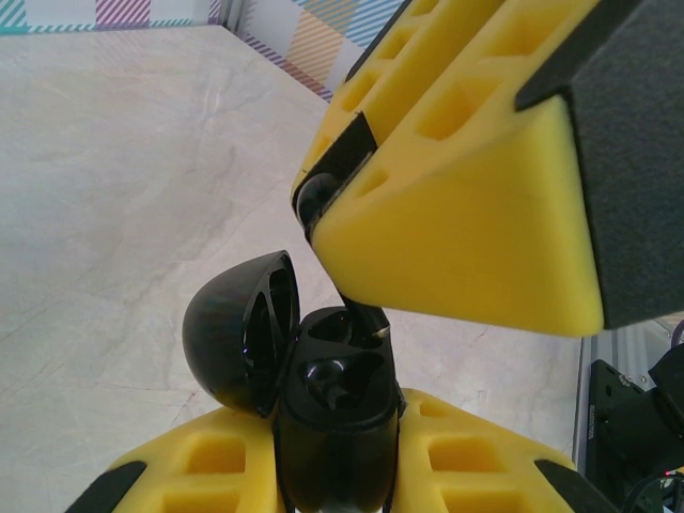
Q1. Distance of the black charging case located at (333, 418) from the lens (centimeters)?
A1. Its depth is about 6.2 cm.

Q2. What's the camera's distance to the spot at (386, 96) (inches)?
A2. Around 3.1 in.

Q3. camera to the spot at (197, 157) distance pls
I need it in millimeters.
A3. Estimated at 440 mm.

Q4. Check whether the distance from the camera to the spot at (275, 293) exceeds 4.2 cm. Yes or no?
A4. yes

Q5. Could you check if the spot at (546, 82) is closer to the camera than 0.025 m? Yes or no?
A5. no

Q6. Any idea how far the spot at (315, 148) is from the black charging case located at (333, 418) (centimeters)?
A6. Roughly 5.3 cm in a straight line.

